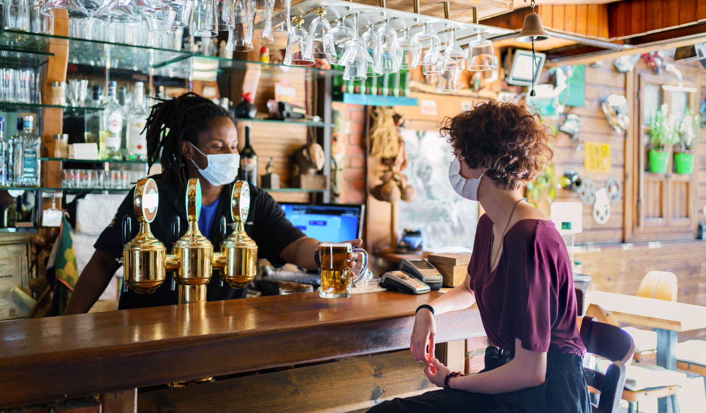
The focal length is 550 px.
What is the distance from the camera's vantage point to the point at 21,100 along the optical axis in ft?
8.50

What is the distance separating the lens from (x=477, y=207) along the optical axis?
4406 mm

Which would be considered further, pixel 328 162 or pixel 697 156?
pixel 697 156

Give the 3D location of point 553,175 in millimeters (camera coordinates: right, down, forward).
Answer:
(1743, -265, 4750)

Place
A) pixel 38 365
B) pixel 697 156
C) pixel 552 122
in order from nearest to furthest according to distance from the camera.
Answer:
1. pixel 38 365
2. pixel 552 122
3. pixel 697 156

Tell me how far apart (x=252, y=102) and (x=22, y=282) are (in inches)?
60.3

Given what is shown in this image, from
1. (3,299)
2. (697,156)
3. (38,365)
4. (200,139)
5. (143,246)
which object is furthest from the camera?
(697,156)

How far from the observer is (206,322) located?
1.35 meters

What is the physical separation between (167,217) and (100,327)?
818 mm

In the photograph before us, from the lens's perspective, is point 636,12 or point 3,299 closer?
point 3,299

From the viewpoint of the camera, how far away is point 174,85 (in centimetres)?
305

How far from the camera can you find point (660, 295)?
377 centimetres

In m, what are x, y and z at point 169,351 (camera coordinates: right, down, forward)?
(-0.39, 0.31, 1.17)

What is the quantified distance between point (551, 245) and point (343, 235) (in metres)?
1.86

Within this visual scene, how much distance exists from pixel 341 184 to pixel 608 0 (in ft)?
6.69

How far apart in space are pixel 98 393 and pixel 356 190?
9.34ft

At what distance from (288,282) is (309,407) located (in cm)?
68

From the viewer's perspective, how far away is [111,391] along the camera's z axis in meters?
1.13

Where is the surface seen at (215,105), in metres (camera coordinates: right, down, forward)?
(-0.58, -0.42, 2.29)

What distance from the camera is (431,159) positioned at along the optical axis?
13.8ft

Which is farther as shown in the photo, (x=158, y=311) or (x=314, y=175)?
(x=314, y=175)

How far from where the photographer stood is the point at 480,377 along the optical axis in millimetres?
1342

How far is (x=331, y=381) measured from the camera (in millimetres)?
1658
